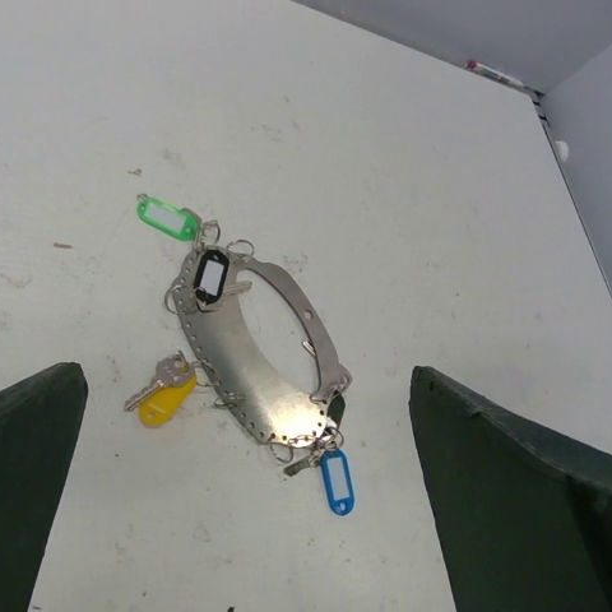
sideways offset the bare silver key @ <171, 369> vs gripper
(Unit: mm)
60 mm left.

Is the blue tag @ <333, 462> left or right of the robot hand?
Right.

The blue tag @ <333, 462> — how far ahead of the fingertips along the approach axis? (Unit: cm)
Around 9.6 cm.

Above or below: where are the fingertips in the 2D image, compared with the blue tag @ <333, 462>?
Above.

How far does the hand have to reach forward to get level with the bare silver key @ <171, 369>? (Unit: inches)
Around 5.0 in.

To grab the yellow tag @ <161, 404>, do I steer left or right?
Left.

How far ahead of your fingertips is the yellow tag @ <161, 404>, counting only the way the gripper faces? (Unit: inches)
Around 4.0 in.

